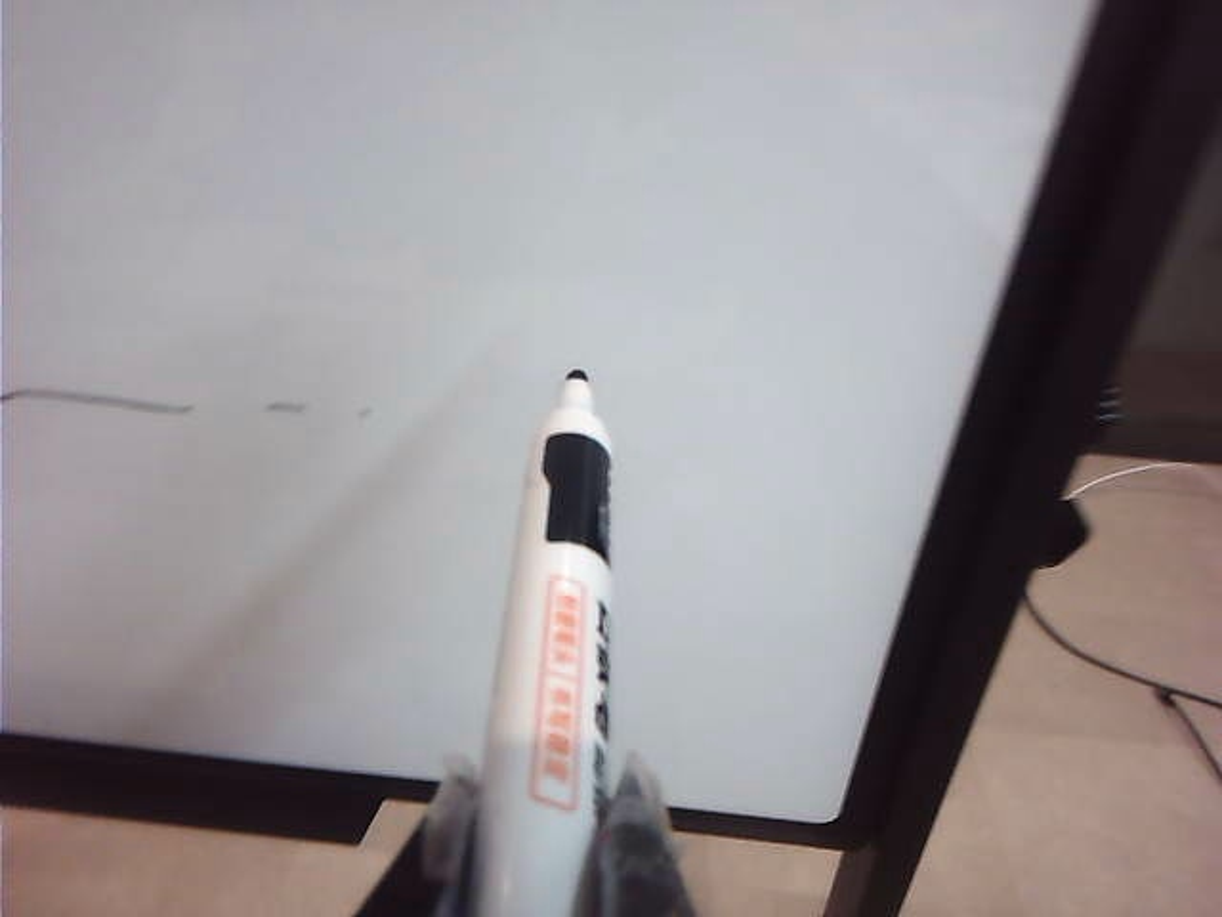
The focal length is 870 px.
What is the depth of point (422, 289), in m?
0.29
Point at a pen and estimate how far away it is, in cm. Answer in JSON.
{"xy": [568, 612], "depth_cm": 11.5}
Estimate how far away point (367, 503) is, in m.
0.34
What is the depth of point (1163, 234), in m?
0.24
